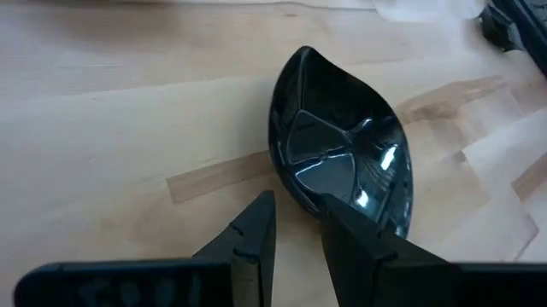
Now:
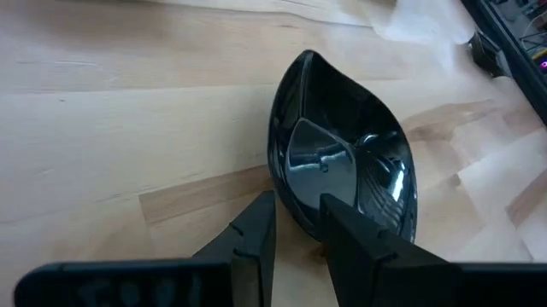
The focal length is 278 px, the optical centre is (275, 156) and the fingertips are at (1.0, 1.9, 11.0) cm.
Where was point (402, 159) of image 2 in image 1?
[396, 142]
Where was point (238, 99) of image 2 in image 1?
[248, 89]
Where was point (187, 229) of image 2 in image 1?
[210, 206]
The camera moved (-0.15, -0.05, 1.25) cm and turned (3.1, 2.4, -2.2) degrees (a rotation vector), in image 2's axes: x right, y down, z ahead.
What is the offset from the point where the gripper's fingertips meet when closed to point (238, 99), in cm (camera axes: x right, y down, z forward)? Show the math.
Match in image 1: (248, 89)
Lens distortion: small
With the camera's turn undone = (248, 89) rotated by (-3.1, -2.4, 2.2) degrees = (239, 103)
Shift in y = 103 - 99 = 4 px, too small to triangulate
Depth by eye ≈ 13.7 cm
Right of the camera = (x - centre x) * depth / focal length = (238 - 275) * 13.7 / 278 = -1.8 cm
Down from the camera = (y - centre y) * depth / focal length = (99 - 156) * 13.7 / 278 = -2.8 cm
From the fingertips = (right, down, depth) - fingertips = (-1.8, -2.8, 13.7) - (1.0, 1.9, 11.0) = (-2.8, -4.7, 2.7) cm
Would the fingertips close on that exact spot? no
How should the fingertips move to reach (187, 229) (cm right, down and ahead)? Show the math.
Match in image 1: (210, 206)
Lens distortion: small
With the camera's turn undone = (210, 206) rotated by (-3.1, -2.4, 2.2) degrees = (195, 220)
Shift in y = 220 - 229 = -9 px, too small to triangulate
Depth by eye ≈ 10.0 cm
Right of the camera = (x - centre x) * depth / focal length = (187 - 275) * 10.0 / 278 = -3.2 cm
Down from the camera = (y - centre y) * depth / focal length = (229 - 156) * 10.0 / 278 = 2.6 cm
From the fingertips = (right, down, depth) - fingertips = (-3.2, 2.6, 10.0) - (1.0, 1.9, 11.0) = (-4.2, 0.7, -1.0) cm
Would the fingertips close on that exact spot? maybe
